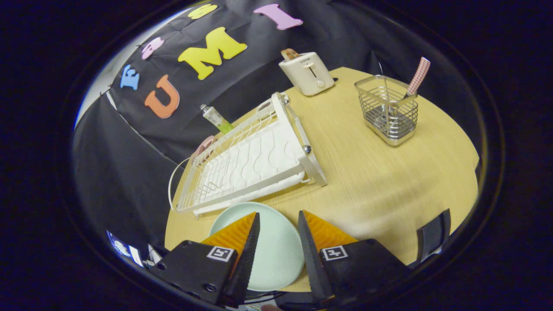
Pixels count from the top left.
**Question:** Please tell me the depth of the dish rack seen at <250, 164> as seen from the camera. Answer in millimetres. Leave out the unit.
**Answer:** 345

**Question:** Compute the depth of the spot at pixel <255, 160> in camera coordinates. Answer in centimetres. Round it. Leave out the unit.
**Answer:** 35

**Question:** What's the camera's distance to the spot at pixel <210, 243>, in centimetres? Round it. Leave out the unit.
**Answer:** 7

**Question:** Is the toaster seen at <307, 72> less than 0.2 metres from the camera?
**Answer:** no

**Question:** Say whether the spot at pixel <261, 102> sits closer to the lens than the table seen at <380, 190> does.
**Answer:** no

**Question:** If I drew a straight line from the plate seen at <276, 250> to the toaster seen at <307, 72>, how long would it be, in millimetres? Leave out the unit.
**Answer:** 523

